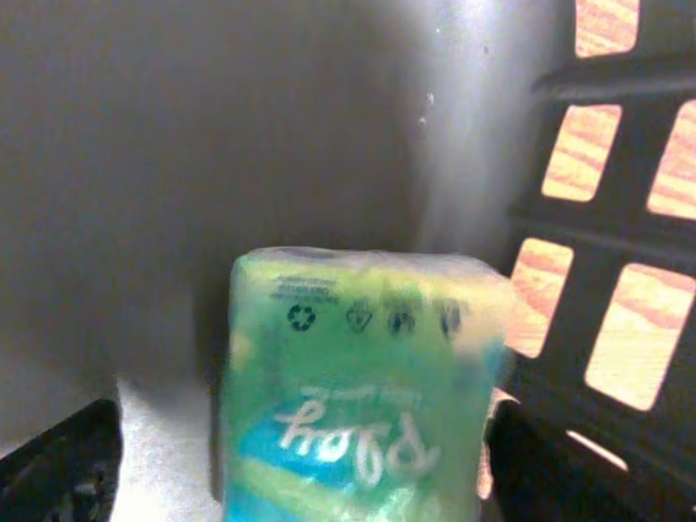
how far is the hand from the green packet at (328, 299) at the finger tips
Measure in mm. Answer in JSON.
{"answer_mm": 35}
